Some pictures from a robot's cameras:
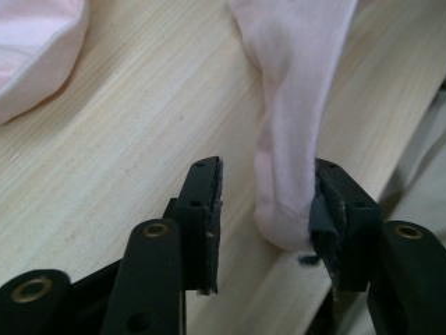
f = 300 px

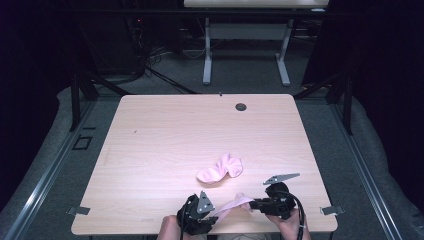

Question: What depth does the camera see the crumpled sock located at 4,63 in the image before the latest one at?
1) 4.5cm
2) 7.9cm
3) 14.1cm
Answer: 3)

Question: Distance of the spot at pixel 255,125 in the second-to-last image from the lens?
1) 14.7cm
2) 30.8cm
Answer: 1)

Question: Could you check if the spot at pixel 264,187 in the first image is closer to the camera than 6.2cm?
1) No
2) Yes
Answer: 1)

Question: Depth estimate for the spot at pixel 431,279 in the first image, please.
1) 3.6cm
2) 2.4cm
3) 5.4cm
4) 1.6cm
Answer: 3)

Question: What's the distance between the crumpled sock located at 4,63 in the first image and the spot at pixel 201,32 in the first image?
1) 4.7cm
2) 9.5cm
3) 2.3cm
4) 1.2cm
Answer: 2)

